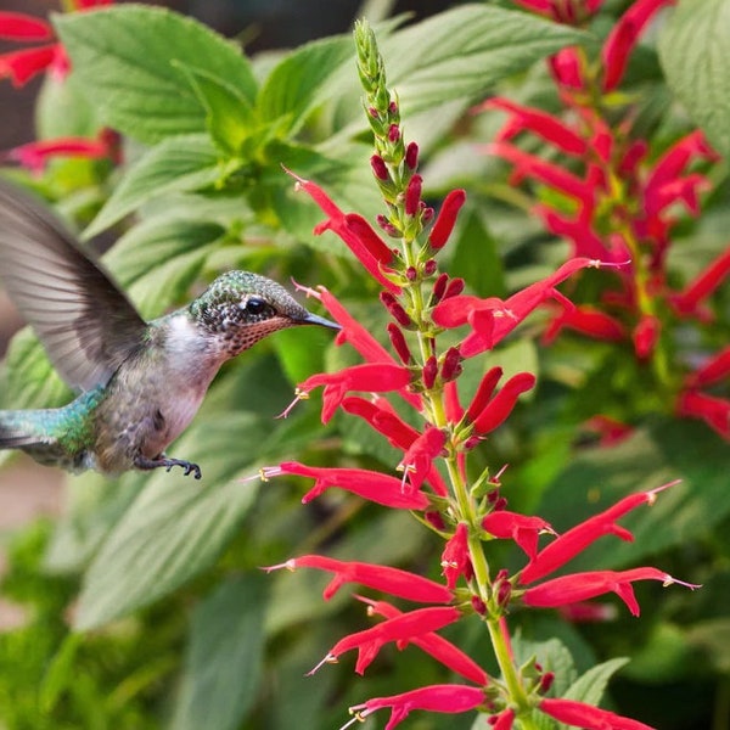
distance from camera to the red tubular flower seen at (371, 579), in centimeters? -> 36.8 cm.
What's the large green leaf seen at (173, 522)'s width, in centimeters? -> 3.3 cm.
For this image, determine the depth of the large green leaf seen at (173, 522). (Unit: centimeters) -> 53.1 cm.
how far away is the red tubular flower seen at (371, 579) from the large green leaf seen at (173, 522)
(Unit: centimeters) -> 17.2 cm.
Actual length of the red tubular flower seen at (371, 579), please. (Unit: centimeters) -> 3.6 cm.
